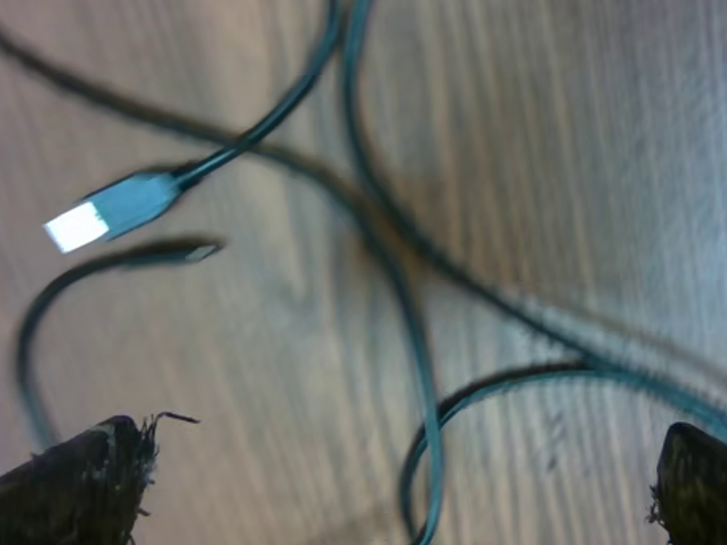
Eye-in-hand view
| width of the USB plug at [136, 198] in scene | 1.6 centimeters |
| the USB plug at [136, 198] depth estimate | 17.8 centimeters |
